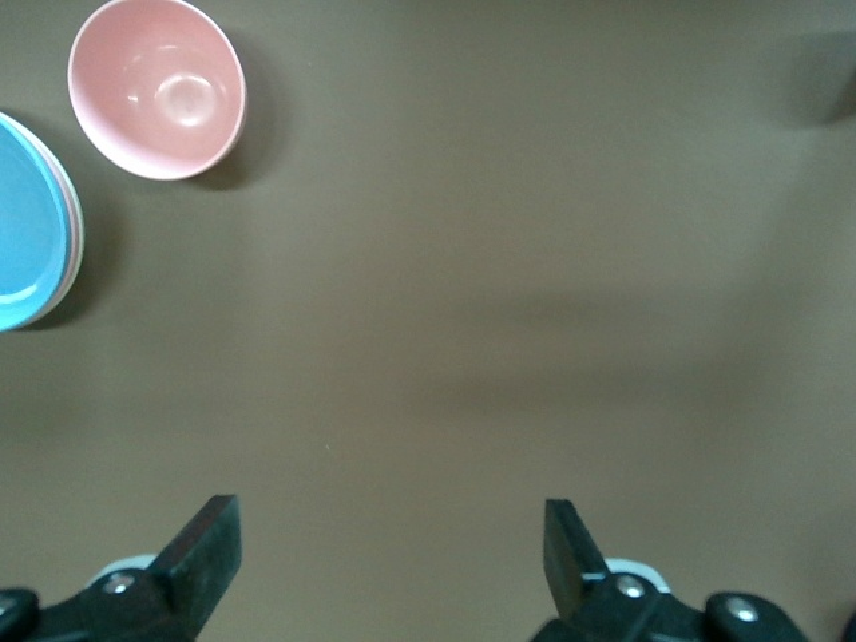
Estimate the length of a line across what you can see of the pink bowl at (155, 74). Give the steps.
Physical size ≈ 13.1 cm
Opposite edges: (70, 89), (245, 89)
Size in pixels = 245 - 70 = 175 px
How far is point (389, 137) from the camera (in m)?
0.464
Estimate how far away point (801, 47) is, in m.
0.460
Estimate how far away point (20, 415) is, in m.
0.505
